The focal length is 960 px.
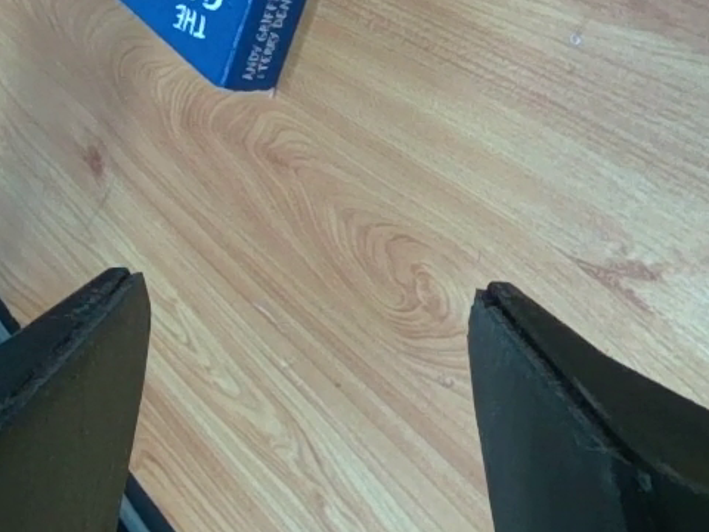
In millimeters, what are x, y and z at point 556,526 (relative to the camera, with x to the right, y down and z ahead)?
(20, 26, 99)

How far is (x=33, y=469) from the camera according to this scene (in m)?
0.10

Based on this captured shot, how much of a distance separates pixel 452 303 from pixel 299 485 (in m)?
0.10

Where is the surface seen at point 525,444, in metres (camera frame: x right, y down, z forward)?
(0.019, 0.020, 0.111)

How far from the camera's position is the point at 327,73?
0.31m

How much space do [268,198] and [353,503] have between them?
0.350ft

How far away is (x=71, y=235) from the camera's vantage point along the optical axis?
17.54 inches

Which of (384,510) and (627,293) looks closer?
(627,293)

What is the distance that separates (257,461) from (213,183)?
10.4cm

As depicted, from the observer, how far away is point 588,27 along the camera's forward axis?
0.773 feet

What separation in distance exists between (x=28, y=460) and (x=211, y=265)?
10.66 inches

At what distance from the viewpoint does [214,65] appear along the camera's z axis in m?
0.31

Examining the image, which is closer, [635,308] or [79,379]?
[79,379]

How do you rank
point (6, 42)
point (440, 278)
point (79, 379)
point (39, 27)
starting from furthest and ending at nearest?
point (6, 42)
point (39, 27)
point (440, 278)
point (79, 379)

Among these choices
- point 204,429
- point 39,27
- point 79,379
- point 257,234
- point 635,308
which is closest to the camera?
point 79,379

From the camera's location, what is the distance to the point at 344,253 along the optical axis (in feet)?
1.02

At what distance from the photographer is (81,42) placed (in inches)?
16.54

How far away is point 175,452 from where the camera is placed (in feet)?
1.30

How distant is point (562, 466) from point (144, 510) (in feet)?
1.18

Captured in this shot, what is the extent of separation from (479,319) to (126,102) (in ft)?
0.96

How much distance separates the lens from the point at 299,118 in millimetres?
318

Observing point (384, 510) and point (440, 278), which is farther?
point (384, 510)

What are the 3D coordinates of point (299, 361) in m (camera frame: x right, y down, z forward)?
(-0.020, 0.032, 0.332)
